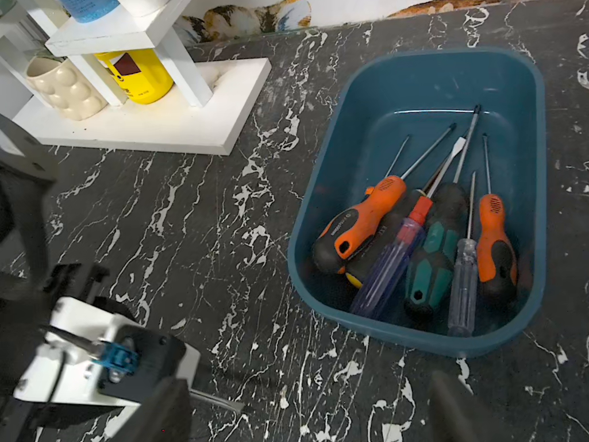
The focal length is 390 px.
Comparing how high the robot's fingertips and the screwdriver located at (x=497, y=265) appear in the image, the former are lower.
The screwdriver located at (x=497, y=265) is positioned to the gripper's right.
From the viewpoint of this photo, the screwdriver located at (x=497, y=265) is 268mm away.
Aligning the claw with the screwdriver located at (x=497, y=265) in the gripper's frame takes 128mm to the right and 84mm down.
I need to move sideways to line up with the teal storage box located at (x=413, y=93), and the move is 102mm to the right.
